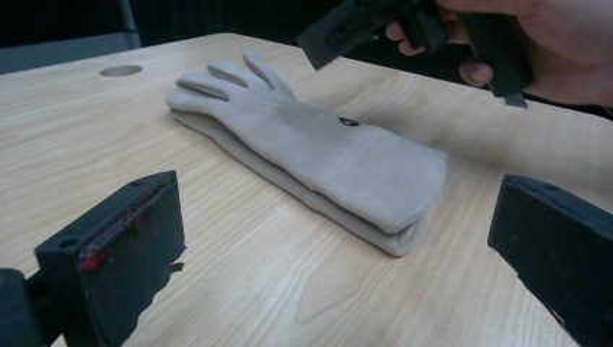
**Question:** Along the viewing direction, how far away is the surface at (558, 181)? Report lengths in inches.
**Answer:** 9.0 in

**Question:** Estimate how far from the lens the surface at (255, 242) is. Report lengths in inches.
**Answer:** 6.8 in

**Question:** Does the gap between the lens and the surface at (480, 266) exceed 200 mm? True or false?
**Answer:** false

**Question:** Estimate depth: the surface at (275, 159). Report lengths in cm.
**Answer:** 21.1 cm

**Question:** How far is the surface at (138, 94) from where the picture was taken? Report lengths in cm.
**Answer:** 33.9 cm

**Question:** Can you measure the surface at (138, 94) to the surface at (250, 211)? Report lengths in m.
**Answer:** 0.236 m

